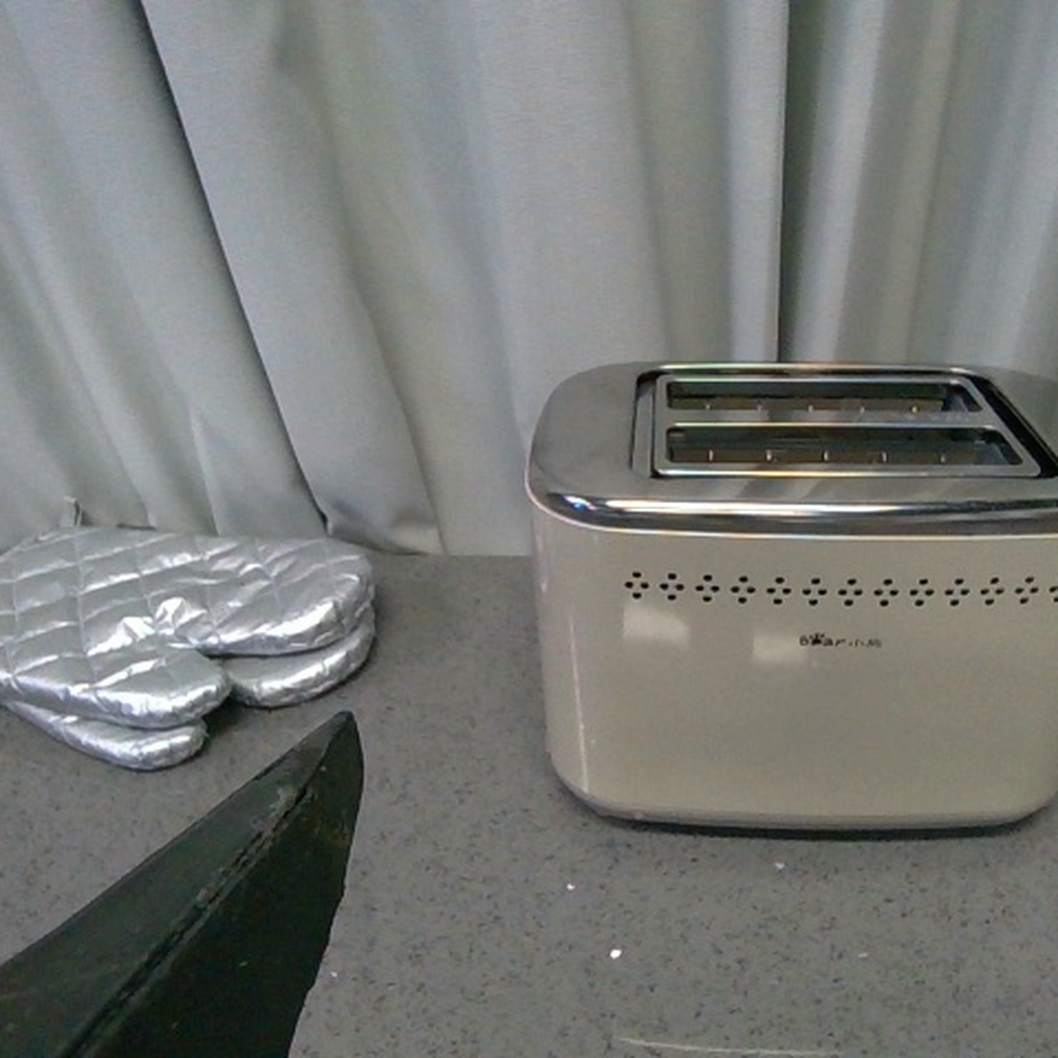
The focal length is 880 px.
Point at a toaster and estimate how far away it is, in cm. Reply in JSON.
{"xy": [836, 583], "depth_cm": 32.9}
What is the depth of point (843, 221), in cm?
52.0
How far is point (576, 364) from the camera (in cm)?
55.0
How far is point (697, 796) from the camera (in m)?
0.393
